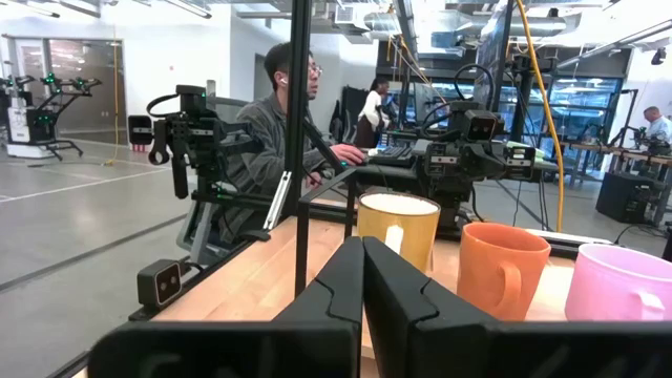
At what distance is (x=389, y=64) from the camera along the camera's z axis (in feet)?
17.098

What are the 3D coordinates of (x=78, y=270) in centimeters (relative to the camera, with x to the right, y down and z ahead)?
(-174.9, 54.5, 230.8)

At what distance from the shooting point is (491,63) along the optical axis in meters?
1.138

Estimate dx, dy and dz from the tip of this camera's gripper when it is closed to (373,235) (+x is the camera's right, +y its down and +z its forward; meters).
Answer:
(0.032, 0.029, 0.253)

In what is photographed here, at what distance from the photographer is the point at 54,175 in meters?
4.355

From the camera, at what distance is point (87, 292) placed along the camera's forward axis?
2080 mm

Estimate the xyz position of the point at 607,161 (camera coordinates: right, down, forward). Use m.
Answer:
(4.298, -0.467, 5.257)

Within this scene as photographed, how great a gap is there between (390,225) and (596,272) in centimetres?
21.0

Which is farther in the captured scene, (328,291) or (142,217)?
(142,217)

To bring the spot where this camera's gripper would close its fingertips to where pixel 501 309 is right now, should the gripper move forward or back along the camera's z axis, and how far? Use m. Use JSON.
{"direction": "forward", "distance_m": 0.220}

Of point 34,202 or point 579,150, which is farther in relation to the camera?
point 579,150

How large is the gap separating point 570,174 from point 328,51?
14.052 feet

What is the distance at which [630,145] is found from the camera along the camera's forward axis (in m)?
4.843

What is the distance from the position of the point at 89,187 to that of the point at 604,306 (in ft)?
15.998

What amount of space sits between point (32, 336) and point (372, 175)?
1.880 metres

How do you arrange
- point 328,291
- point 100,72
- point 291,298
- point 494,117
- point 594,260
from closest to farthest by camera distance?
point 328,291 < point 594,260 < point 291,298 < point 494,117 < point 100,72

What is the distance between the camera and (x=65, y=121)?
487.9 centimetres

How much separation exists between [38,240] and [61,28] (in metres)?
3.653

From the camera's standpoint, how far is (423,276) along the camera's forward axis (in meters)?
0.077

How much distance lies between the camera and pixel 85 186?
13.298 feet

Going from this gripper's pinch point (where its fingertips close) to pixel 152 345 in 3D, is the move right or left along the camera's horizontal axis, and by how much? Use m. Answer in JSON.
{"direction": "left", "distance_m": 0.029}

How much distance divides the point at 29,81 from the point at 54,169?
1.236m

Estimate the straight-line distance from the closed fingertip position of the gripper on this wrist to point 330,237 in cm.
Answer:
62.6

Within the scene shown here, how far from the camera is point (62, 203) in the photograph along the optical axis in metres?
3.497

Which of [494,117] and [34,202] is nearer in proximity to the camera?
[494,117]

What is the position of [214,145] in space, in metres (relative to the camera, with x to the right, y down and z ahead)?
(-0.303, -0.117, 0.868)

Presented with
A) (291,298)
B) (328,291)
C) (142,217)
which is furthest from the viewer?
(142,217)
